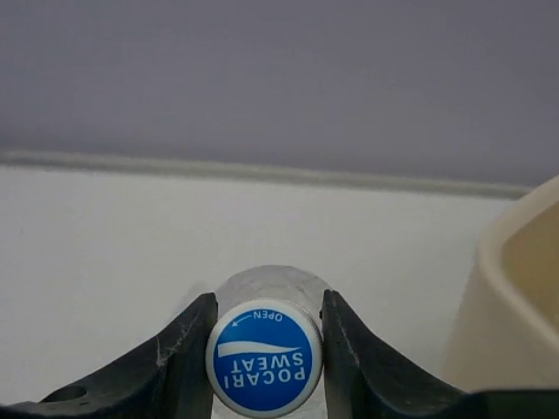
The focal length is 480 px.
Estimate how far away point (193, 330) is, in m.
0.111
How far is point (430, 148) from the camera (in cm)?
54.6
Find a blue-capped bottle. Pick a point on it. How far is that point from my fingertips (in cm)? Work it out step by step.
Where the fingertips would meet: pixel (271, 304), depth ~ 14.9 cm
Blue-capped bottle: pixel (266, 363), depth ~ 11.6 cm
Forward = object depth - fingertip depth = 11.6 - 14.9 = -3.3 cm
Right of the fingertips ~ 0.0 cm
Down from the fingertips ~ 1.0 cm
Total distance = sqrt(forward**2 + right**2 + down**2) = sqrt((-3.3)**2 + 0.0**2 + 1.0**2) = 3.4 cm
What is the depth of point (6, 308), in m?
0.467
